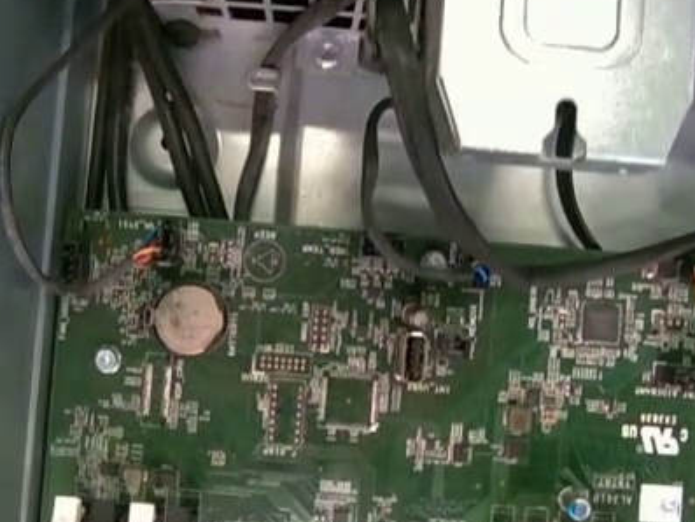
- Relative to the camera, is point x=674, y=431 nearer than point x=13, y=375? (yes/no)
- no
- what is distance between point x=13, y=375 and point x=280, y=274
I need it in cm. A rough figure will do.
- 8 cm
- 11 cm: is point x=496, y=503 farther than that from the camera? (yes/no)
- yes
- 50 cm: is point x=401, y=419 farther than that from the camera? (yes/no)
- no
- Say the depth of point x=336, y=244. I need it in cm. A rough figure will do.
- 21 cm
